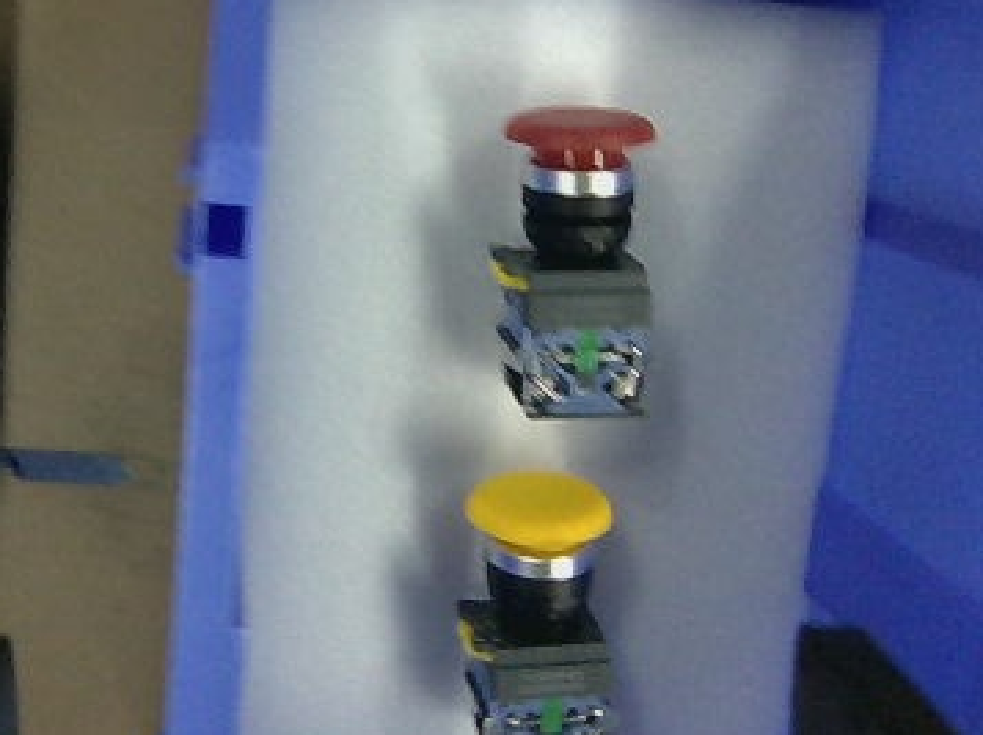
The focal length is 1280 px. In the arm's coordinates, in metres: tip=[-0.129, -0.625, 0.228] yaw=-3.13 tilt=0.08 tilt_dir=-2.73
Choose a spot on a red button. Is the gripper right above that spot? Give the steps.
Red button: pixel (579, 260)
Going straight down, the gripper lands at: (297, 349)
Error right in the image ≈ 0.071 m
Error up in the image ≈ 0.027 m
Image right, in the arm's axes = (cos(yaw), sin(yaw)) = (cos(-3.13), sin(-3.13)) = (-1.000, -0.012)
Image up, in the arm's axes = (-sin(yaw), cos(yaw)) = (0.012, -1.000)
Move = error right * image right + error up * image up = 0.071 * (-1.000, -0.012) + 0.027 * (0.012, -1.000) = (-0.071, -0.028) m
Goal = tip + move = (-0.129, -0.625) + (-0.071, -0.028) = (-0.200, -0.653) m
Length of the move = sqrt((-0.071)^2 + (-0.028)^2) = 0.076 m
Lined up (within 0.02 m)? 0.076 >= 0.02, so no
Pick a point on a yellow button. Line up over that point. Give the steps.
Yellow button: pixel (538, 620)
Going straight down, the gripper lands at: (297, 349)
Error right in the image ≈ 0.061 m
Error up in the image ≈ -0.071 m
Image right, in the arm's axes = (cos(yaw), sin(yaw)) = (cos(-3.13), sin(-3.13)) = (-1.000, -0.012)
Image up, in the arm's axes = (-sin(yaw), cos(yaw)) = (0.012, -1.000)
Move = error right * image right + error up * image up = 0.061 * (-1.000, -0.012) + (-0.071) * (0.012, -1.000) = (-0.062, 0.070) m
Goal = tip + move = (-0.129, -0.625) + (-0.062, 0.070) = (-0.191, -0.555) m
Length of the move = sqrt((-0.062)^2 + 0.070^2) = 0.094 m
Lined up already (within 0.02 m)? 0.094 >= 0.02, so no
